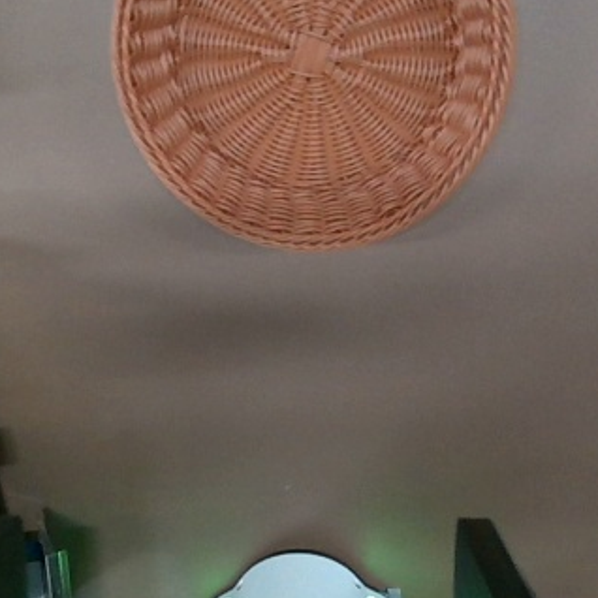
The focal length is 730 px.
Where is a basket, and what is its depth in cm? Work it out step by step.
Pixel: (314, 8)
Edges: (115, 42), (512, 42)
Span in the image = 512 - 115 = 397 px
True span ~ 28.6 cm
Distance from the camera = focal length * true span / span in the image = 730 * 28.6 / 397 = 52.6 cm
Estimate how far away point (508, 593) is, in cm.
11.7
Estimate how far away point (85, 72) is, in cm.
59.6
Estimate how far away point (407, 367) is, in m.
0.679
